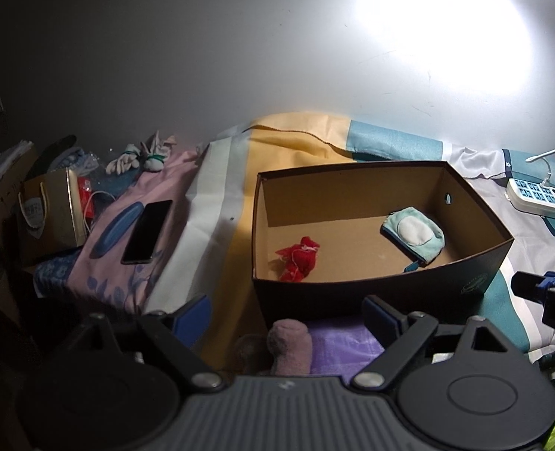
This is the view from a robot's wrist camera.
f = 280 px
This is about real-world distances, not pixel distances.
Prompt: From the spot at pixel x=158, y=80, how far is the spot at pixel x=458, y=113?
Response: 77.3 centimetres

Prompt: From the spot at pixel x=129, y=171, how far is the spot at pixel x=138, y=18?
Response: 43.9 centimetres

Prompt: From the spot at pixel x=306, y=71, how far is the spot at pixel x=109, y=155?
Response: 64.5 centimetres

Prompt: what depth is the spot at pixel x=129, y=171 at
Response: 70.9 centimetres

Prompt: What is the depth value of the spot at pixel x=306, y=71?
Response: 55.9 centimetres

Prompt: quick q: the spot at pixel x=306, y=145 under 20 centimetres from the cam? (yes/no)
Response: No

